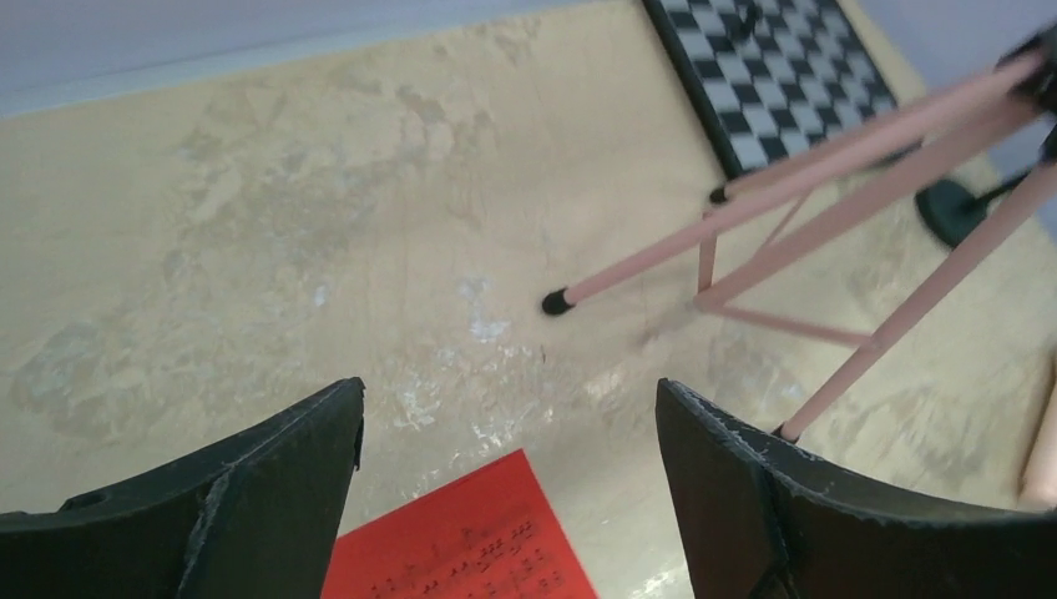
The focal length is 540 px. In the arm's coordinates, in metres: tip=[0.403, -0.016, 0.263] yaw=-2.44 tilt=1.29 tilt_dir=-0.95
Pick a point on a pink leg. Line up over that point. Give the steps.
Pink leg: pixel (974, 248)
Spot straight below the gripper: (425, 487)
Offset right in the picture ≈ 0.250 m
Offset up in the picture ≈ 0.102 m
Picture right, in the arm's axes = (cos(yaw), sin(yaw)) = (cos(-2.44), sin(-2.44)) = (-0.764, -0.645)
Picture up, in the arm's axes = (-sin(yaw), cos(yaw)) = (0.645, -0.764)
Move = offset right × picture right + offset up × picture up = 0.250 × (-0.764, -0.645) + 0.102 × (0.645, -0.764) = (-0.125, -0.239) m
Goal = tip + move = (0.403, -0.016) + (-0.125, -0.239) = (0.278, -0.255) m
Distance to move = √((-0.125)² + (-0.239)²) = 0.270 m
Lined up before moving (within 0.02 m)? 0.270 ≥ 0.02, so no
